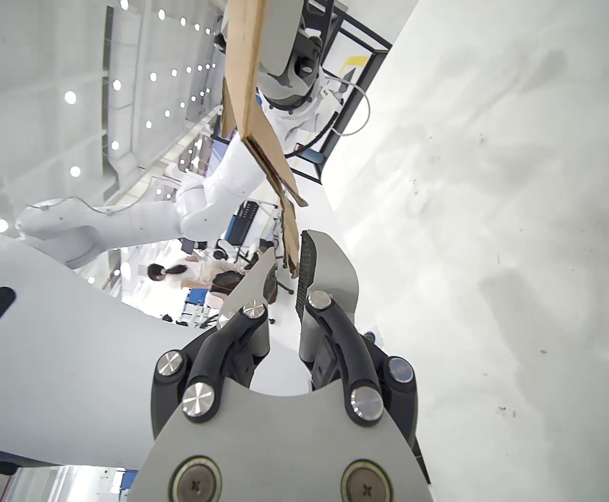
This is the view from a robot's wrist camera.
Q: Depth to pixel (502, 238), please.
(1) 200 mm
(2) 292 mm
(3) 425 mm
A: (1) 200 mm
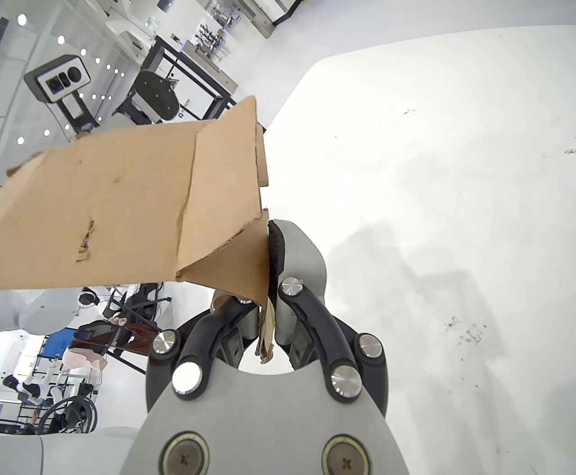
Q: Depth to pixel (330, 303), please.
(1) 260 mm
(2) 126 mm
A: (1) 260 mm
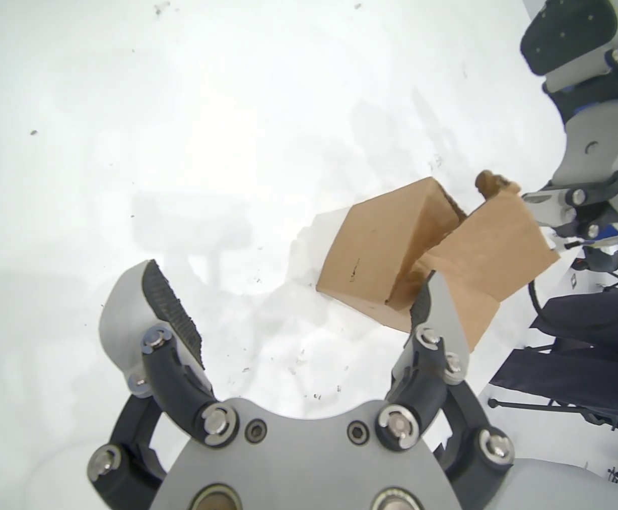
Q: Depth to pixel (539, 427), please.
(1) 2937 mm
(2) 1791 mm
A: (2) 1791 mm
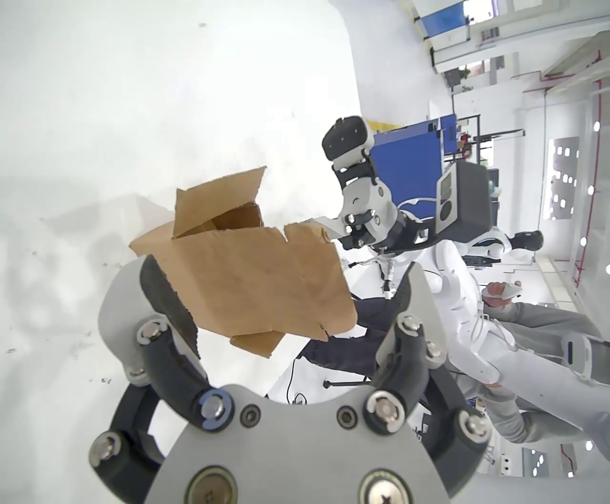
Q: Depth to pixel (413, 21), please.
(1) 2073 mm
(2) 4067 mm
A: (2) 4067 mm
